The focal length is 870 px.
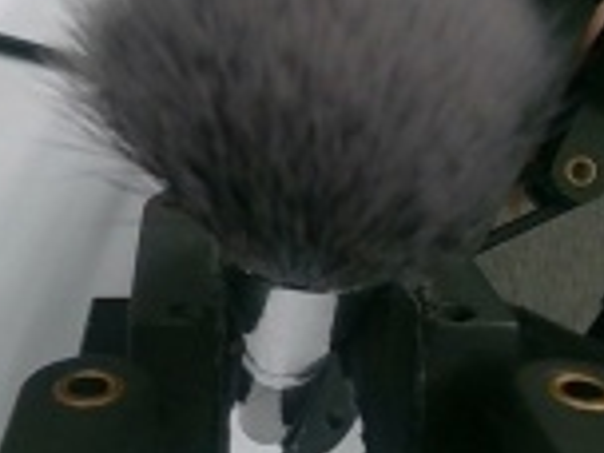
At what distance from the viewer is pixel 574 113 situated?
0.176 m

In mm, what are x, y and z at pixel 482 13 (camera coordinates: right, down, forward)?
(14, -17, 70)

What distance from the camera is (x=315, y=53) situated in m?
0.067

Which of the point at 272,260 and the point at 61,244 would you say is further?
the point at 61,244

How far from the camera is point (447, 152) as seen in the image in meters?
0.069

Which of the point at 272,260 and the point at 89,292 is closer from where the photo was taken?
the point at 272,260

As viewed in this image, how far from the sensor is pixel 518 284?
4.016ft

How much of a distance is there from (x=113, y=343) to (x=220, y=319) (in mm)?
13

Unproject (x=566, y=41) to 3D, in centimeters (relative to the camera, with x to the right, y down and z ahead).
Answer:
(5.1, -3.6, 17.4)

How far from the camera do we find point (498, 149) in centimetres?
7.1

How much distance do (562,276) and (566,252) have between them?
46 mm

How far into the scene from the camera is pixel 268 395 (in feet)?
0.352

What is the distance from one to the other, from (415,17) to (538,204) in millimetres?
120

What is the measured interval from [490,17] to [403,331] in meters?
0.031

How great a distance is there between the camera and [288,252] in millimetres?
72

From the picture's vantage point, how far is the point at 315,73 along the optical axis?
0.067m

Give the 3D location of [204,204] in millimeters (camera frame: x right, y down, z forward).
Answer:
(-8, -2, 71)

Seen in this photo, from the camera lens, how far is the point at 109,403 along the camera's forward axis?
7.0cm

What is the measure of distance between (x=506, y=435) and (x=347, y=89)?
0.102ft

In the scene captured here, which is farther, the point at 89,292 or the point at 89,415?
the point at 89,292

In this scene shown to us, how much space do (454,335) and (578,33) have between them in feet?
0.381
